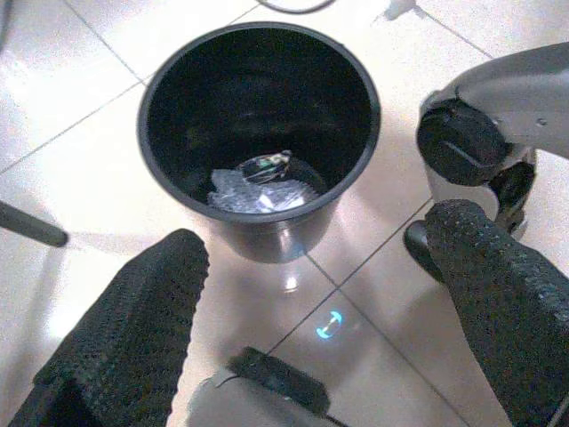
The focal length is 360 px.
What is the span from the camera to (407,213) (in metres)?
0.587

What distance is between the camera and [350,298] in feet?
1.792

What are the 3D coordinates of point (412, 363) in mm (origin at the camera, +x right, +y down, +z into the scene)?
(179, 213, 514)

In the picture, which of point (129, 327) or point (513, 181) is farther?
point (513, 181)

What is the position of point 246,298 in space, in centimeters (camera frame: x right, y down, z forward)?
(-6.2, 12.8, 54.8)

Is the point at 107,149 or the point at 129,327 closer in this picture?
the point at 129,327

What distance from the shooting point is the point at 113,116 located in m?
0.668

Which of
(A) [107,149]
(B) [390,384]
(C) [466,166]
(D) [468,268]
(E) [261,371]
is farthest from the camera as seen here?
(A) [107,149]

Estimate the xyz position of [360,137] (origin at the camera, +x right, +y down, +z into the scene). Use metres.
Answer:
(0.081, -0.086, 0.404)

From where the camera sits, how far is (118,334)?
60 mm

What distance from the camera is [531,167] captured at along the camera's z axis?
1.134ft

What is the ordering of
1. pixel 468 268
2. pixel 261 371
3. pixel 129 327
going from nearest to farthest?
1. pixel 129 327
2. pixel 468 268
3. pixel 261 371

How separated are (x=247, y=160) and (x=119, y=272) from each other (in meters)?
0.538

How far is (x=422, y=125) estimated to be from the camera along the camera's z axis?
0.332 meters

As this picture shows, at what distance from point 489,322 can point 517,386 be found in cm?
1.2

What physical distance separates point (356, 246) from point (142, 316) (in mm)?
525

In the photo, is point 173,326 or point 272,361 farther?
point 272,361

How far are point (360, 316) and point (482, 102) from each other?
0.351 meters

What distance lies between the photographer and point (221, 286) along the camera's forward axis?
0.552m

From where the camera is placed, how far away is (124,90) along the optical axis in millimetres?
689

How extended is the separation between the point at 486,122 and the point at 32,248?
64.8cm

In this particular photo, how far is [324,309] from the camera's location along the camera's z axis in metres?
0.541

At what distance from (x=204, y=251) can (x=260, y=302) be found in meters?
0.456
